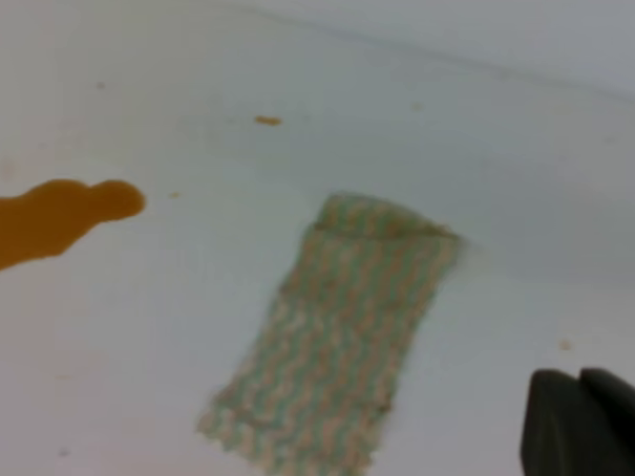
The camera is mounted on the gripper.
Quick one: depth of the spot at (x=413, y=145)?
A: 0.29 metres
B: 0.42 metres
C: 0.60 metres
B
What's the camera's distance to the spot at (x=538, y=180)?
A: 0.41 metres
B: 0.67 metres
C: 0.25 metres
A
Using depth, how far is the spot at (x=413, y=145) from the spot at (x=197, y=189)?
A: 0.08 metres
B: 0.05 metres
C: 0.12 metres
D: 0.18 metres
D
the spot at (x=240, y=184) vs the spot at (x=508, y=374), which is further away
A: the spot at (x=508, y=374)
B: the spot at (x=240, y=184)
B
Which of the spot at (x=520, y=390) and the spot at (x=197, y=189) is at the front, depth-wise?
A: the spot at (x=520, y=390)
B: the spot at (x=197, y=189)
A
